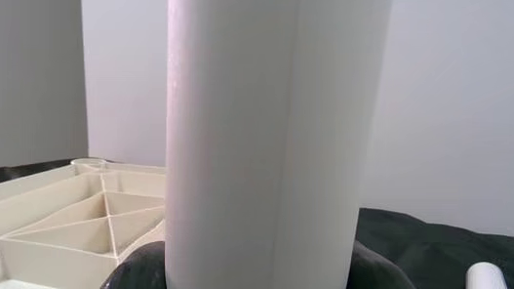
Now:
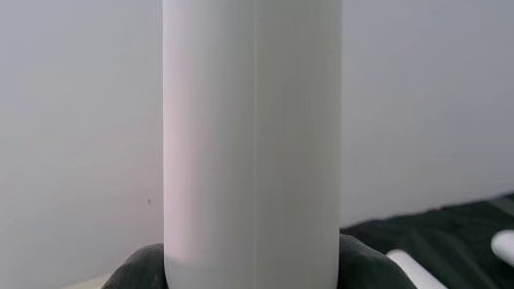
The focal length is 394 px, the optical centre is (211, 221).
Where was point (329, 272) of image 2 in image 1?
moved
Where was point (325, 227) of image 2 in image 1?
moved
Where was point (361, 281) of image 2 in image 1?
on the gripper
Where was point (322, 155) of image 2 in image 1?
moved
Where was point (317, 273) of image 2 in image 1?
moved
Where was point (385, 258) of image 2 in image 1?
on the gripper
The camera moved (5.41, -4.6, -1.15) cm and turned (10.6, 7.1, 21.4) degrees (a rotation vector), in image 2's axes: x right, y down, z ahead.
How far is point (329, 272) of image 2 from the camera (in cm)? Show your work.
In image 1: it moved, so can't triangulate
Depth by eye ≈ 7.1 cm
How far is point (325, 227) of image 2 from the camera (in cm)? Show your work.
In image 1: it moved, so can't triangulate
Depth by eye ≈ 6.9 cm
